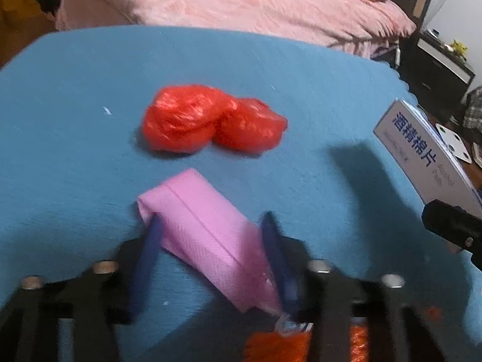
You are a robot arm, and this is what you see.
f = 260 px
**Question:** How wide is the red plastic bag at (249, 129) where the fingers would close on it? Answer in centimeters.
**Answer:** 4 cm.

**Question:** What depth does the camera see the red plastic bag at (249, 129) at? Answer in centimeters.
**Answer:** 16 cm.

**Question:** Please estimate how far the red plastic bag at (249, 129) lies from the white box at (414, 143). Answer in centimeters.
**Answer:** 11 cm.

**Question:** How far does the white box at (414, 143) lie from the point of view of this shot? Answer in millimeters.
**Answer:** 121 mm.

